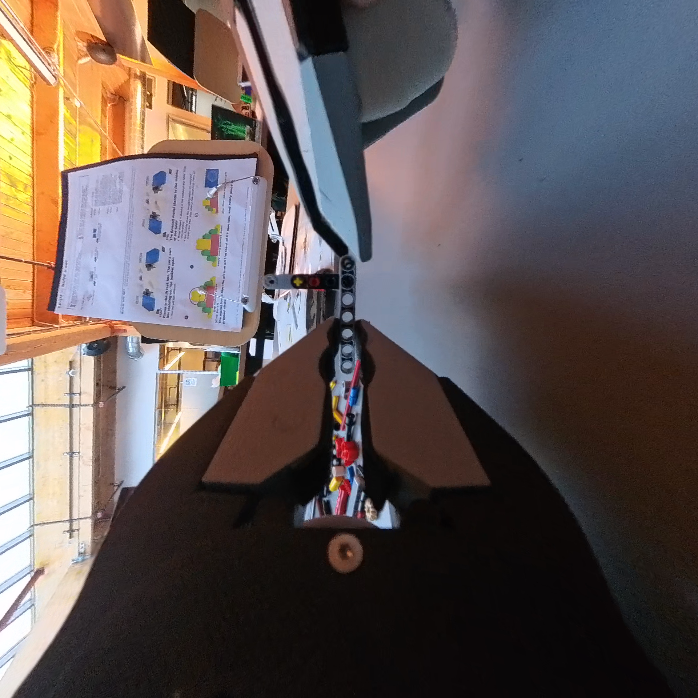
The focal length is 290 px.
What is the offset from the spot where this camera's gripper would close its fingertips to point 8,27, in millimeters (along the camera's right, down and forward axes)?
(-3395, -3188, 2765)

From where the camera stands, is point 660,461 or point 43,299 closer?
point 660,461

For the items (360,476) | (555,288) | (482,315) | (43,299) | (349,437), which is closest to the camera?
(555,288)

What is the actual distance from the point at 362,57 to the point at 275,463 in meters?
0.123

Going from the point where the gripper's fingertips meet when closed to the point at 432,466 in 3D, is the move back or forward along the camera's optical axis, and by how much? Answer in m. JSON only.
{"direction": "back", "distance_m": 0.084}

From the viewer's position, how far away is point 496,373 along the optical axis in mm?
108

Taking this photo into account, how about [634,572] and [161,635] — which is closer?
[161,635]

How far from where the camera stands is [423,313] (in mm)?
153

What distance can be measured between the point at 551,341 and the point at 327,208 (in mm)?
91

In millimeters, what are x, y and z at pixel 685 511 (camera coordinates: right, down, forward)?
(71, 34, 62)

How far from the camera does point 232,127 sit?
1691 mm

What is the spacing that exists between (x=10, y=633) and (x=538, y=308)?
835.7 centimetres

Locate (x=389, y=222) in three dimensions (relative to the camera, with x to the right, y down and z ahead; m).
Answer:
(0.027, -0.084, 0.195)

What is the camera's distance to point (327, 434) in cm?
7.6

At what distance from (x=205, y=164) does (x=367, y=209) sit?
51.9 cm

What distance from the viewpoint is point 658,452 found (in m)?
0.066

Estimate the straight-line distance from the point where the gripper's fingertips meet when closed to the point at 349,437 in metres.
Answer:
0.109

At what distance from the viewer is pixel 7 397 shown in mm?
4770

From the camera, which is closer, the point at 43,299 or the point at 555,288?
the point at 555,288

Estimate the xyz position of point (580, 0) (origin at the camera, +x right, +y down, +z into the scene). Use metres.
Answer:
(0.071, -0.107, 0.090)

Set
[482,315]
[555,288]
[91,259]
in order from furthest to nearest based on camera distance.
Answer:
[91,259] → [482,315] → [555,288]

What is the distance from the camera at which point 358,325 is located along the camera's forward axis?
12.4 centimetres

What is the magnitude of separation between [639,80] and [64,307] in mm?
811

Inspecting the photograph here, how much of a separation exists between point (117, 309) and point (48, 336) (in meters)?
4.652

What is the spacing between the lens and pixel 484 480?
0.065m

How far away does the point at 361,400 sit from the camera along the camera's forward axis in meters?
0.218

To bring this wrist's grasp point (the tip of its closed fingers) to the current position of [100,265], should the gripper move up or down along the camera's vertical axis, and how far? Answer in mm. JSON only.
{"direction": "up", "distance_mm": 140}
